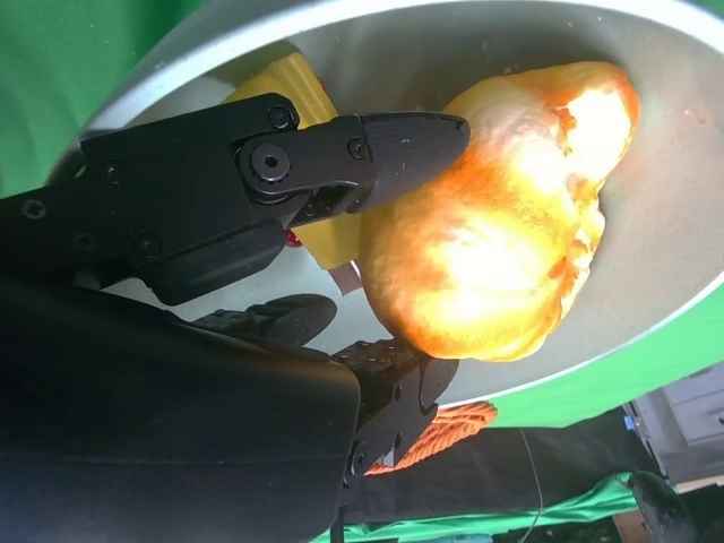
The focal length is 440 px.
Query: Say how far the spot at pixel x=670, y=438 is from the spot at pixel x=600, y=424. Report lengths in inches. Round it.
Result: 40in.
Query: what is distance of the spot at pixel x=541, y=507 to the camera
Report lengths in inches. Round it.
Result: 35in.
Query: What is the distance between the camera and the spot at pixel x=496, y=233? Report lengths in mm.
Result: 104mm.
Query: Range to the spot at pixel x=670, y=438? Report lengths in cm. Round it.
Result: 172cm.
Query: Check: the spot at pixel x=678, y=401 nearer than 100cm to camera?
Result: No.
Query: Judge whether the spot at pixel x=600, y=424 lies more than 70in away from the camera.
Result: No.
